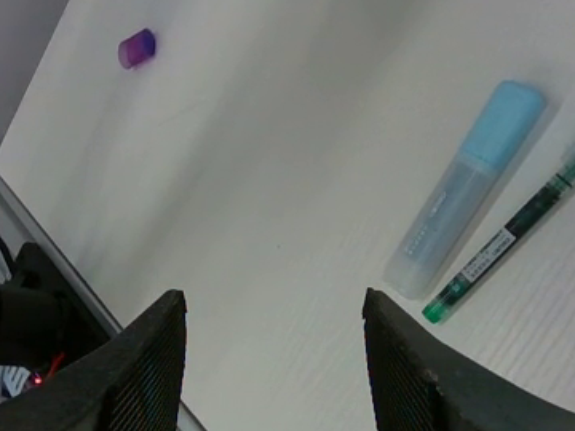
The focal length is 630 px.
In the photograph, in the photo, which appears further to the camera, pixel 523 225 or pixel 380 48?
pixel 380 48

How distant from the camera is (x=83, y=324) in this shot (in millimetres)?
481

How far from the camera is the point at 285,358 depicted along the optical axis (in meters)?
0.365

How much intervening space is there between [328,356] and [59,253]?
30.4cm

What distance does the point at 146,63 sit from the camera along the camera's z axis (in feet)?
1.743

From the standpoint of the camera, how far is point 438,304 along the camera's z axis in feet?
1.000

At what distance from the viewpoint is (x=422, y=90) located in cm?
34.8

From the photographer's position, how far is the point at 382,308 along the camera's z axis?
0.133 metres

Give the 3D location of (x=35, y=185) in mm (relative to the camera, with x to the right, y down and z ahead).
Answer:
(-245, -29, 603)

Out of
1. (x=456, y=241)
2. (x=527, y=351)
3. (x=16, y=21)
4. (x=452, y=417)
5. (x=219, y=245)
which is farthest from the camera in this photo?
(x=16, y=21)

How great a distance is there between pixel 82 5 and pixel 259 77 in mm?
296

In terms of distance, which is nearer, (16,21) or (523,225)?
(523,225)

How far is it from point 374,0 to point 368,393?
233mm

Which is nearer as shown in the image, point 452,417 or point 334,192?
point 452,417

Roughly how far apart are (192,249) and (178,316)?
0.307 meters

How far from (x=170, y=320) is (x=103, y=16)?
1.767ft

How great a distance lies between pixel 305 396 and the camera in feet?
1.146

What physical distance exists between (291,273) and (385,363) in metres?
0.258

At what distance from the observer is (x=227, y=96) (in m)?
0.452

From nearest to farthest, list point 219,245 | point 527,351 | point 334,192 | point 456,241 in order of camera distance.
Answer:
point 527,351, point 456,241, point 334,192, point 219,245

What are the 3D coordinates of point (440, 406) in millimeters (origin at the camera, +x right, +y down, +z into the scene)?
(20, 25, 82)

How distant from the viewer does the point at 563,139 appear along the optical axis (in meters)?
0.292

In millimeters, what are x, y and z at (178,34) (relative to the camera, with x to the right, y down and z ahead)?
(-89, -148, 509)
